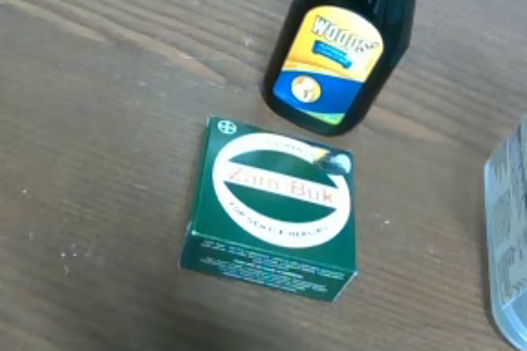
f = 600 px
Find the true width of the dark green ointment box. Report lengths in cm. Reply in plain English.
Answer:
6.2 centimetres or so.
